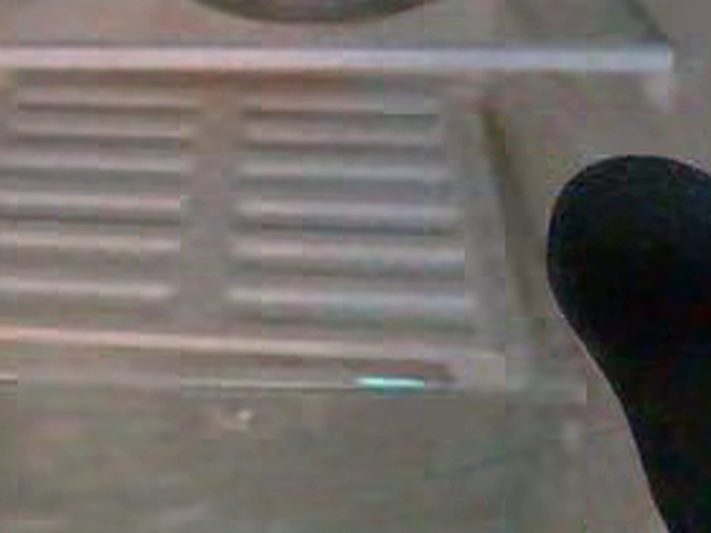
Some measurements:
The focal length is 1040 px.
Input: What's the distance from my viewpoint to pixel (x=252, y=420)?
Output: roughly 21.4 in
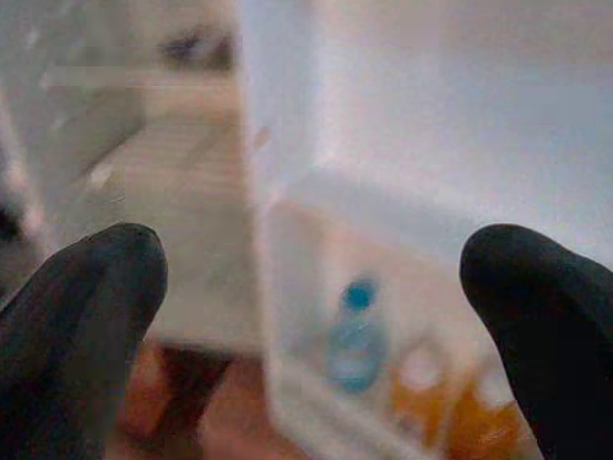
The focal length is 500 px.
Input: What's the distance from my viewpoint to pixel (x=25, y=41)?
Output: roughly 26.1 in
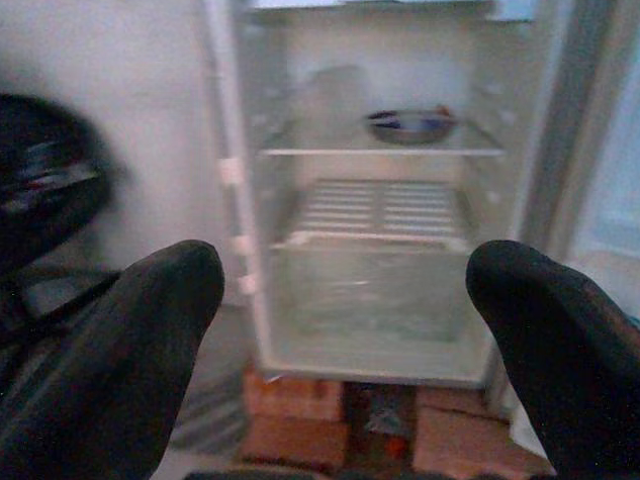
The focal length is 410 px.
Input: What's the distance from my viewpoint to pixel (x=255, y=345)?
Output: roughly 29.8 in
